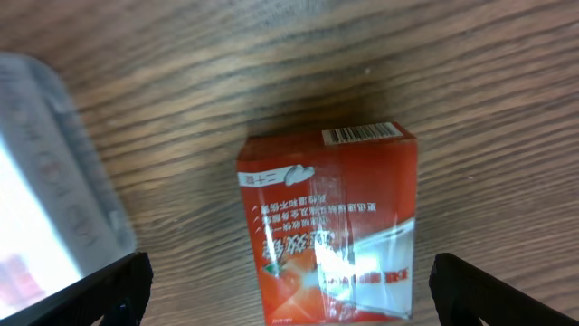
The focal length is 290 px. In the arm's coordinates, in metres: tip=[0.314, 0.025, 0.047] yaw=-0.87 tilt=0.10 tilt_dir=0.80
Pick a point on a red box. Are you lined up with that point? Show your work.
Red box: at (328, 179)
Spot straight below the gripper: (287, 225)
Offset right in the image ≈ 0.017 m
Offset up in the image ≈ 0.020 m
Image right, in the arm's axes = (cos(yaw), sin(yaw)) = (cos(-0.87), sin(-0.87)) = (0.645, -0.764)
Image up, in the arm's axes = (-sin(yaw), cos(yaw)) = (0.764, 0.645)
Move = offset right * image right + offset up * image up = 0.017 * (0.645, -0.764) + 0.020 * (0.764, 0.645) = (0.026, 0.000) m
New position = tip + move = (0.314, 0.025) + (0.026, 0.000) = (0.340, 0.025) m
Length of the move = sqrt(0.026^2 + 0.000^2) = 0.026 m
Lined up (within 0.02 m)? 0.026 >= 0.02, so no
